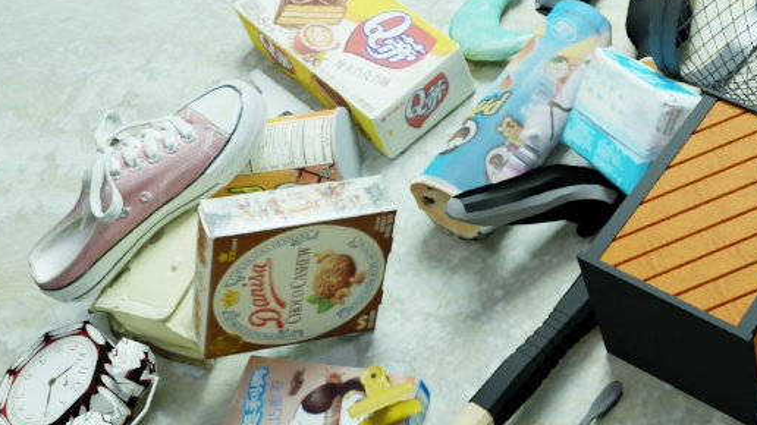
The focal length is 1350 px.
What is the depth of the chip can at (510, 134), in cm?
116.5
